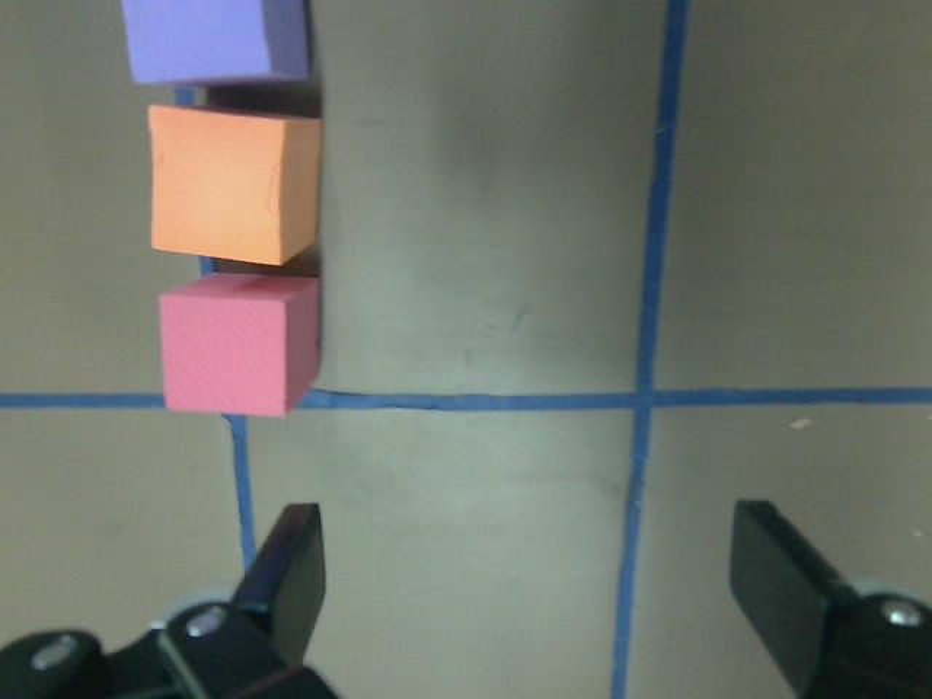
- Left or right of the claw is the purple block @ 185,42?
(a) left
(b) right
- a
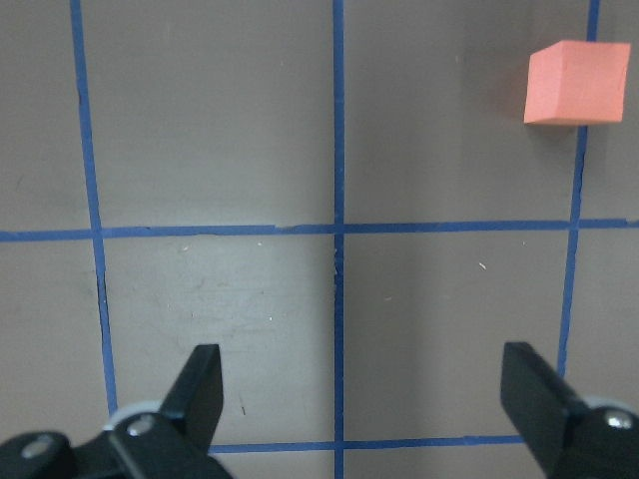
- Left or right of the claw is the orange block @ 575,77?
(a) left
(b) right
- b
